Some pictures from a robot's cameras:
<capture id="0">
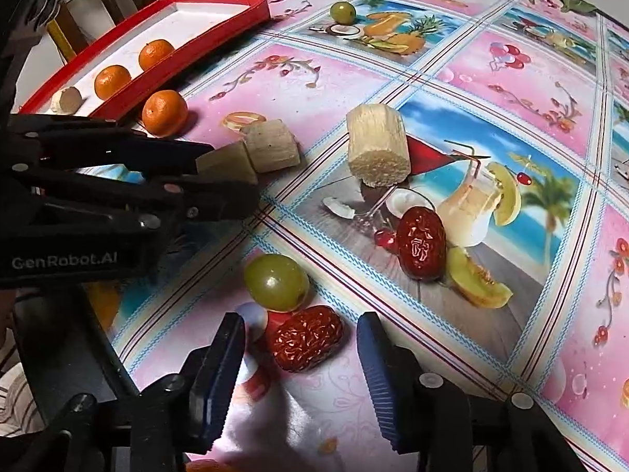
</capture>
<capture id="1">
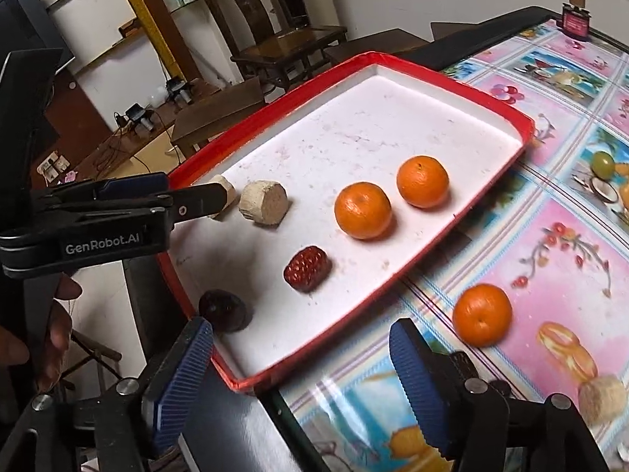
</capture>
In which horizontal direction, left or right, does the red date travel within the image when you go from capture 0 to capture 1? left
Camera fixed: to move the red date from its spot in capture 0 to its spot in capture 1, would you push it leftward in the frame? yes
